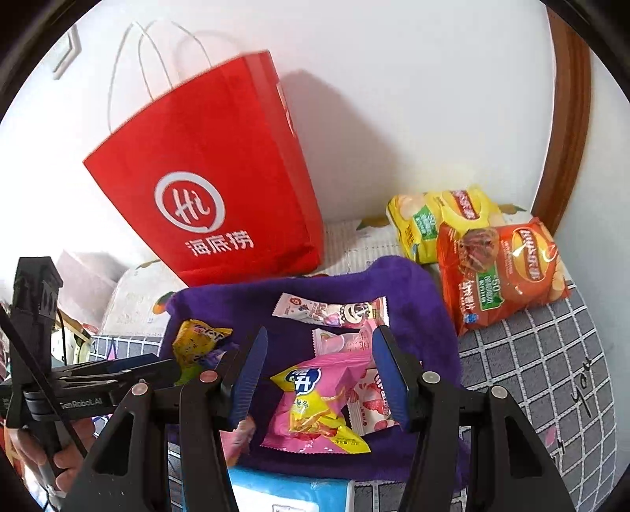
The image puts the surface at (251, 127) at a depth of 0.167 metres.
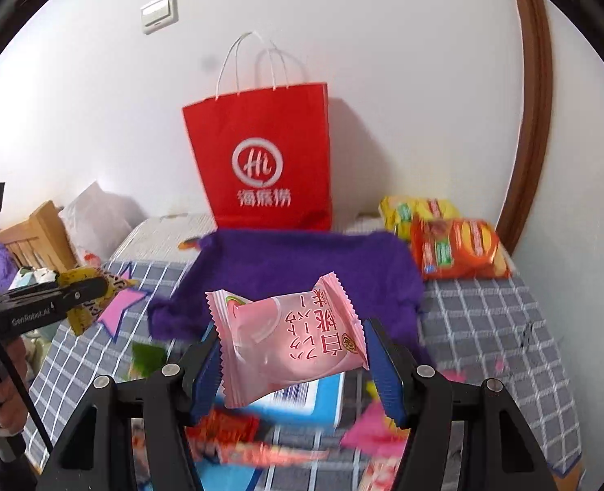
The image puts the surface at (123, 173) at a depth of 0.531 metres.
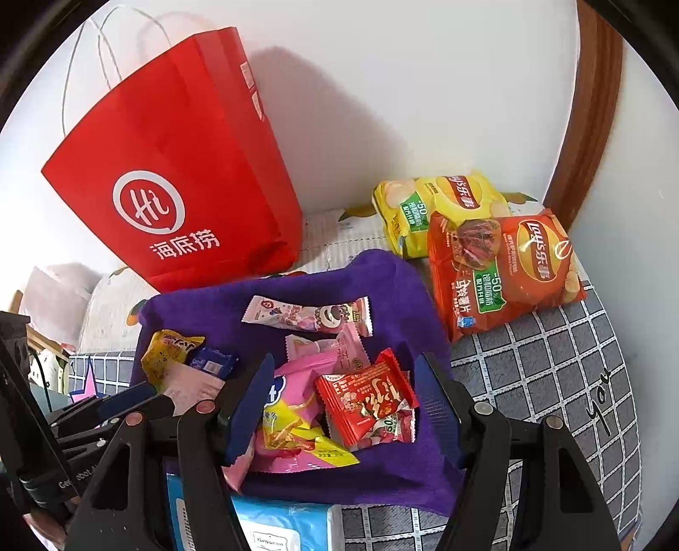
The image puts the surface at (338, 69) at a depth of 0.210 metres.
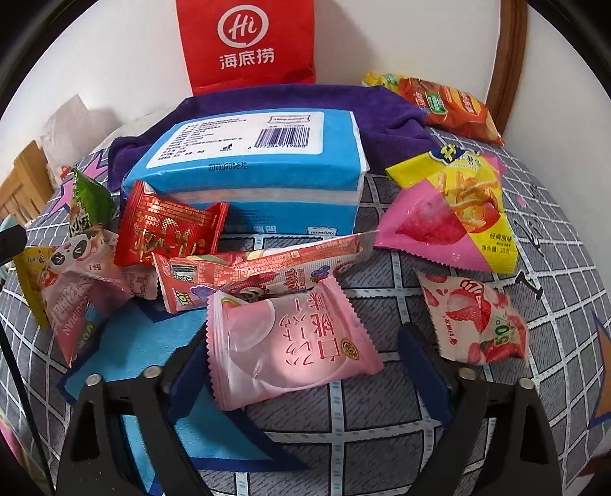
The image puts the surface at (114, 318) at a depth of 0.110 metres.
